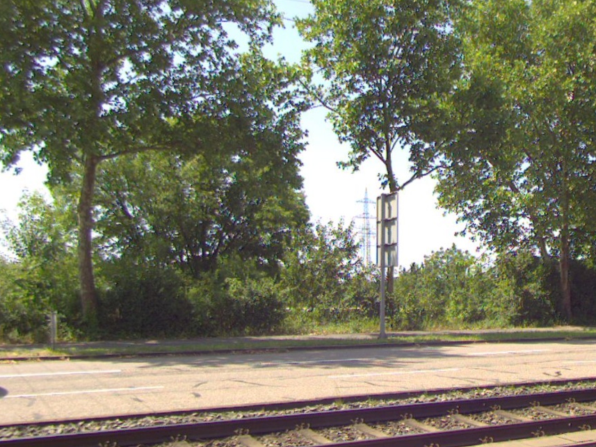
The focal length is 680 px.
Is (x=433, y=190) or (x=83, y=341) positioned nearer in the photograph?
(x=83, y=341)

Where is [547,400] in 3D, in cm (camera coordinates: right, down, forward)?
(334, 227, 870)

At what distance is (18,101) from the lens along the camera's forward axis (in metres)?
21.9

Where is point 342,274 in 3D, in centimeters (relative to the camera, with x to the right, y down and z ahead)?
(207, 227, 3126)

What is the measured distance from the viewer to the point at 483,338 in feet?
70.7

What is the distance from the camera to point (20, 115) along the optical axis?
22.8 metres

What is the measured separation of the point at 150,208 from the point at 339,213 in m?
27.6

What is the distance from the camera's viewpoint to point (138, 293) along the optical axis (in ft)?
77.3

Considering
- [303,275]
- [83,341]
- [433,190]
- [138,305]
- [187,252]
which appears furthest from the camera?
[187,252]

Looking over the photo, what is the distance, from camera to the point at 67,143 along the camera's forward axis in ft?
65.9

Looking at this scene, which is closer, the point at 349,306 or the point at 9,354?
the point at 9,354

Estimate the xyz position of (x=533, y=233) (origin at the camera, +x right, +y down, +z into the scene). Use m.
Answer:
(13.00, 0.48, 36.64)

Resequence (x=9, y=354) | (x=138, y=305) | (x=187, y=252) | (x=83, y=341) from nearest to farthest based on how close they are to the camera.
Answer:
(x=9, y=354), (x=83, y=341), (x=138, y=305), (x=187, y=252)

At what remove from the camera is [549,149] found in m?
35.7

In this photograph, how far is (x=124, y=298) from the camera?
23441mm

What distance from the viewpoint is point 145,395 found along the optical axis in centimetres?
980

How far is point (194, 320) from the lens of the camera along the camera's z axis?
79.5ft

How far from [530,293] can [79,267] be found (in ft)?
70.5

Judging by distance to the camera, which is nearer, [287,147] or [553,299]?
[287,147]

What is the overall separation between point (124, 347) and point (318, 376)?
313 inches

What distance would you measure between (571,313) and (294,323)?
16.9 meters

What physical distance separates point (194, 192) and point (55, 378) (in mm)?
53403

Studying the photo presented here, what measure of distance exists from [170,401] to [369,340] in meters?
12.7
